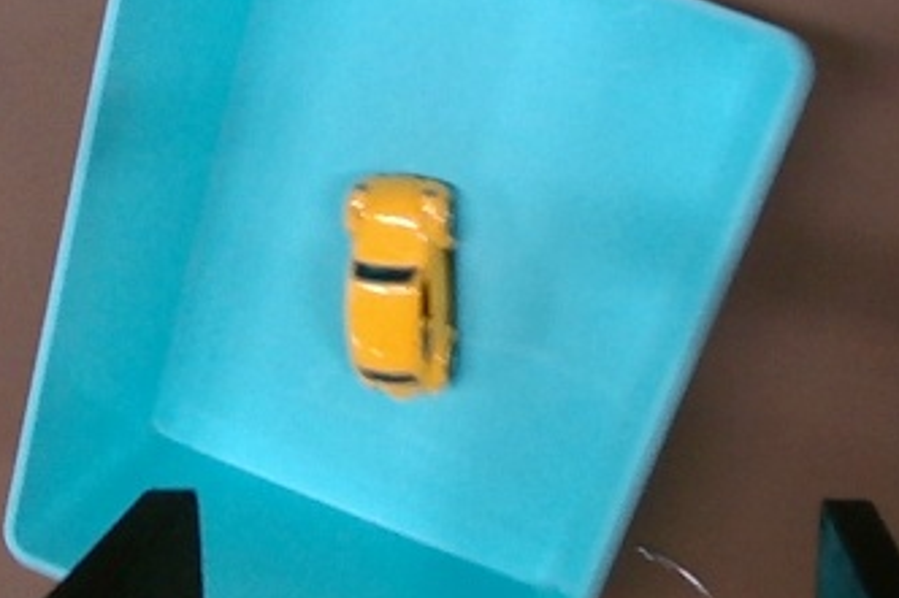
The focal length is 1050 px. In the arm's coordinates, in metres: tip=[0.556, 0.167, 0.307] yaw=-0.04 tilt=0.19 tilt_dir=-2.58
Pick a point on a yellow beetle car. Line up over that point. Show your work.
Yellow beetle car: pixel (396, 212)
Where the gripper would land: (665, 164)
Offset right in the image ≈ -0.117 m
Offset up in the image ≈ -0.018 m
Image right, in the arm's axes = (cos(yaw), sin(yaw)) = (cos(-0.04), sin(-0.04)) = (0.999, -0.040)
Image up, in the arm's axes = (-sin(yaw), cos(yaw)) = (0.040, 0.999)
Move = offset right * image right + offset up * image up = -0.117 * (0.999, -0.040) + (-0.018) * (0.040, 0.999) = (-0.118, -0.013) m
New position = tip + move = (0.556, 0.167) + (-0.118, -0.013) = (0.438, 0.154) m
Distance to move = sqrt((-0.118)^2 + (-0.013)^2) = 0.119 m
Lined up already (within 0.02 m)? 0.119 >= 0.02, so no
